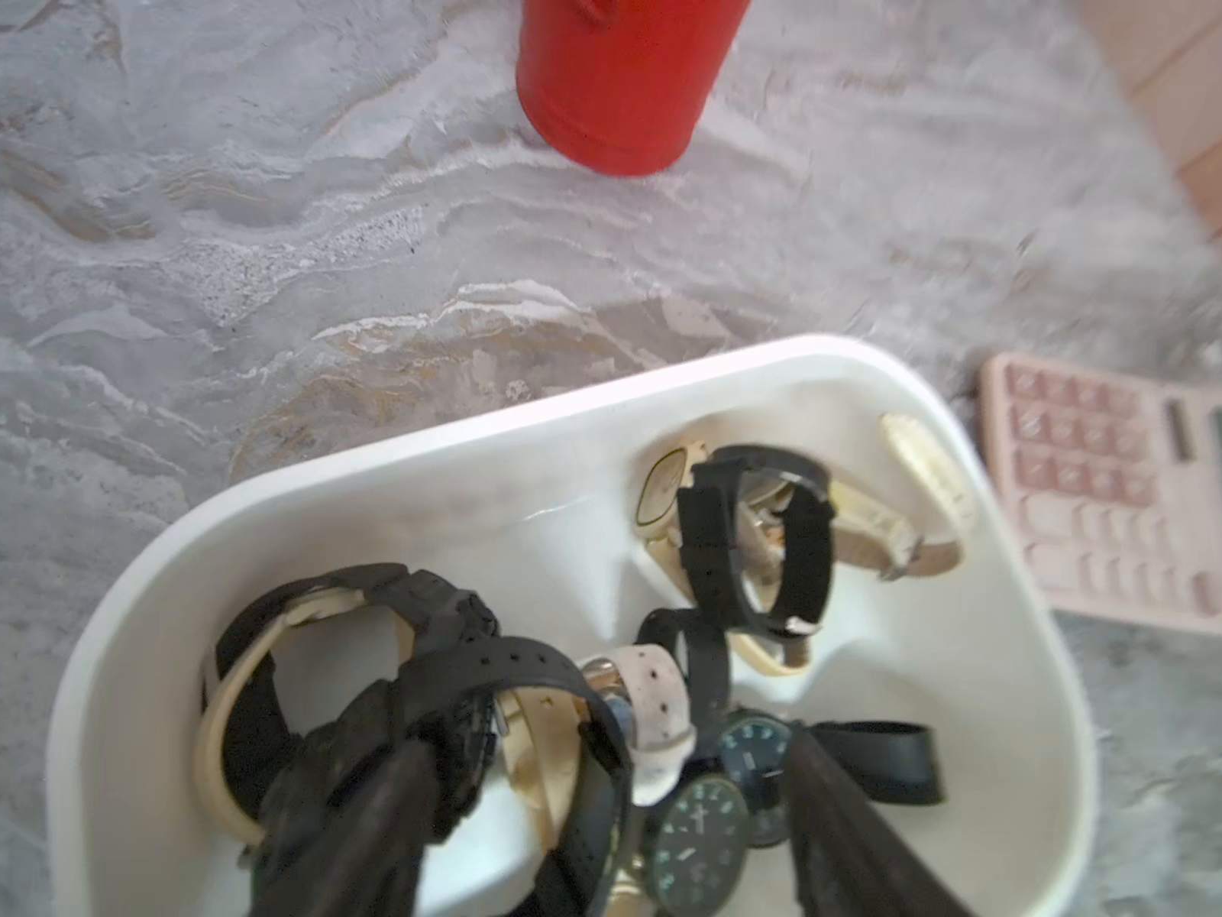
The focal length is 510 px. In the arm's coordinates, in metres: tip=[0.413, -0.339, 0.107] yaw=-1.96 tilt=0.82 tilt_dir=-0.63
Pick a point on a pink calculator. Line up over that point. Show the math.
Pink calculator: at (1156, 485)
Spot straight below the gripper: (544, 710)
Offset right in the image ≈ 0.290 m
Offset up in the image ≈ 0.088 m
Image right, in the arm's axes = (cos(yaw), sin(yaw)) = (cos(-1.96), sin(-1.96)) = (-0.379, -0.925)
Image up, in the arm's axes = (-sin(yaw), cos(yaw)) = (0.925, -0.379)
Move = offset right × image right + offset up × image up = 0.290 × (-0.379, -0.925) + 0.088 × (0.925, -0.379) = (-0.029, -0.302) m
Target = tip + move = (0.413, -0.339) + (-0.029, -0.302) = (0.384, -0.641) m
Length of the move = √((-0.029)² + (-0.302)²) = 0.303 m
Lined up already (within 0.02 m)? 0.303 ≥ 0.02, so no
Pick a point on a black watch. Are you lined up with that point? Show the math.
Black watch: at (738, 466)
Spot straight below the gripper: (544, 710)
Offset right in the image ≈ 0.048 m
Offset up in the image ≈ 0.066 m
Image right, in the arm's axes = (cos(yaw), sin(yaw)) = (cos(-1.96), sin(-1.96)) = (-0.379, -0.925)
Image up, in the arm's axes = (-sin(yaw), cos(yaw)) = (0.925, -0.379)
Move = offset right × image right + offset up × image up = 0.048 × (-0.379, -0.925) + 0.066 × (0.925, -0.379) = (0.043, -0.069) m
Target = tip + move = (0.413, -0.339) + (0.043, -0.069) = (0.456, -0.408) m
Length of the move = √(0.043² + (-0.069)²) = 0.081 m
Lined up (within 0.02 m)? 0.081 ≥ 0.02, so no
